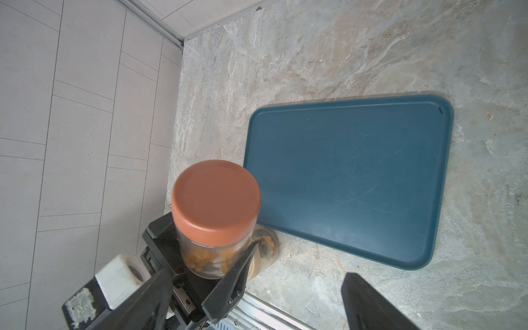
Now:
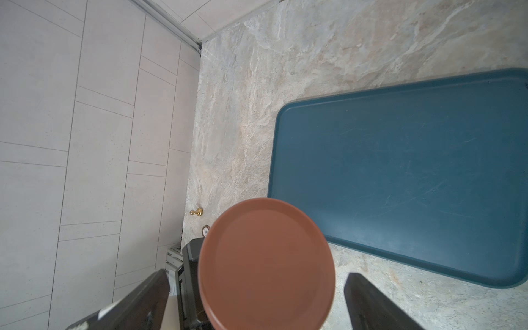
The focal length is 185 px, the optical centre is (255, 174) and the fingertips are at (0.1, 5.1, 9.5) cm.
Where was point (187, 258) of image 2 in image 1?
[150, 238]
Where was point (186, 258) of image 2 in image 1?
[149, 239]
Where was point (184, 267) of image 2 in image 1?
[150, 246]
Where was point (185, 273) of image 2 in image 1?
[152, 250]
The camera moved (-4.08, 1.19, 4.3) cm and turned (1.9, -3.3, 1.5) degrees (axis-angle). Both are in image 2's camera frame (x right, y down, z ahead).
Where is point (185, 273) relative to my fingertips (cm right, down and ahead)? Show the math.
Match in image 1: (152, 250)
Lens distortion: small
With the camera's turn undone = (152, 250) rotated by (-1.9, 3.3, -1.5) degrees = (166, 257)
Parallax in x = 166 - 185 = -19 px
Pixels from centre = 166 - 255 = -89 px
Depth = (focal length * move right - pixels from centre * move ahead) / parallax = (185 * (-4.08) - (-89) * 4.3) / (-19) = (-754.8 - (-382.7)) / (-19) = -372.1 / (-19) = 19.6 cm
Right of the camera ~ -7.4 cm
Down from the camera ~ 9.7 cm
From the fingertips = (right, down, depth) - fingertips = (-7.4, 9.7, 19.6) - (0.1, 5.1, 9.5) = (-7.5, 4.6, 10.1) cm
Between the fingers? no
